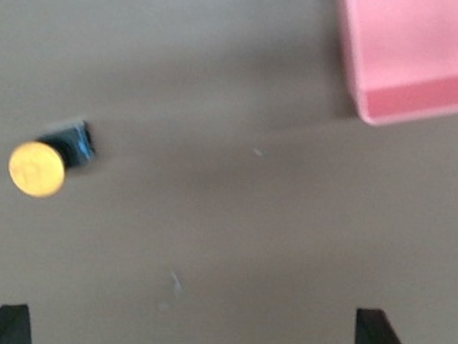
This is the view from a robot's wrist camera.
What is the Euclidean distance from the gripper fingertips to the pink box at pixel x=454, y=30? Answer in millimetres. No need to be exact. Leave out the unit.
366
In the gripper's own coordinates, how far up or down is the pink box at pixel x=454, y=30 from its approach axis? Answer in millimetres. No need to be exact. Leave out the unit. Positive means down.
-100
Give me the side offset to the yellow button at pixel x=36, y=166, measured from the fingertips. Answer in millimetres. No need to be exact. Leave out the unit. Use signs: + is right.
-126
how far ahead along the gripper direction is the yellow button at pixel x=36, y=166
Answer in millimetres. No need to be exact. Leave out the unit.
226
